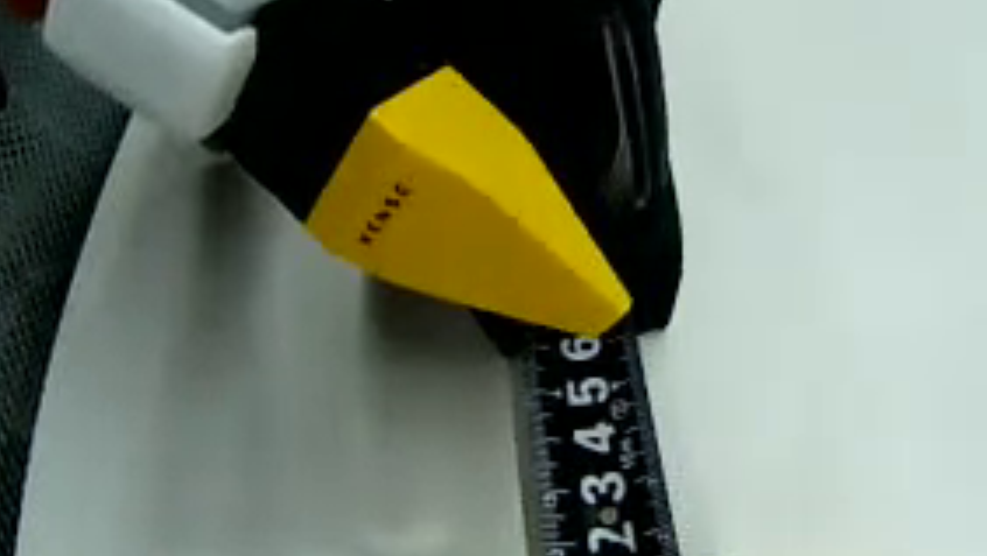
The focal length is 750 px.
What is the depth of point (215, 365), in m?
0.161
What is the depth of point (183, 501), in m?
0.140
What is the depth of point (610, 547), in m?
0.115
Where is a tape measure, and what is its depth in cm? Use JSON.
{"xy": [600, 526], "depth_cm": 11.8}
